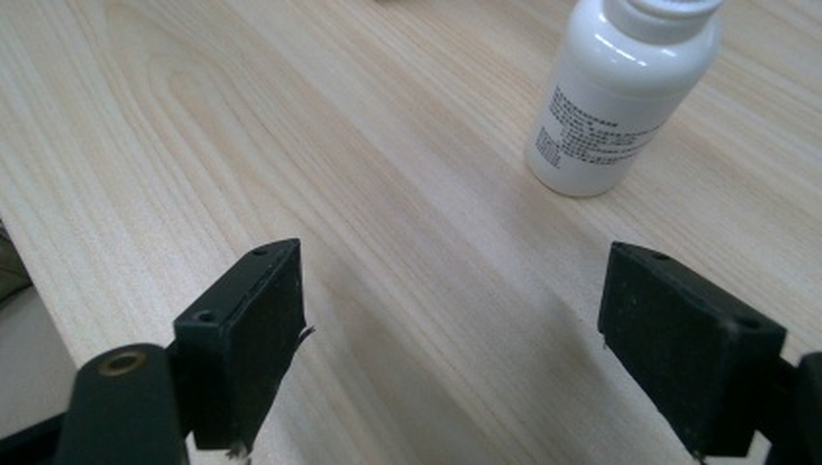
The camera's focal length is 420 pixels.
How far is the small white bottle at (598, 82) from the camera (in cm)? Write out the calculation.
Actual size ≈ 2.7 cm
Opposite edges: (554, 69), (674, 107)
Size in the image = sqrt((674 - 554)^2 + (107 - 69)^2) = 126 px
Distance = focal length * actual size / size in the image = 420 * 2.7 / 126 = 9.0 cm
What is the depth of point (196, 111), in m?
0.147
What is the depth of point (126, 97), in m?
0.150
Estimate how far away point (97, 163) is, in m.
0.140
